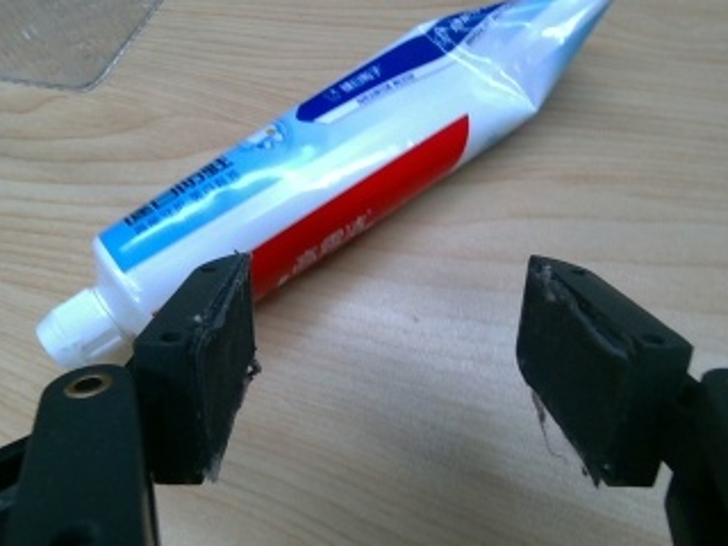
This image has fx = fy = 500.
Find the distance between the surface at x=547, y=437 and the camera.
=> Roughly 5.1in.
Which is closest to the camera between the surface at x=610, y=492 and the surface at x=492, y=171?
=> The surface at x=610, y=492.
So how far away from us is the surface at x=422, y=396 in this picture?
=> Roughly 5.3in.
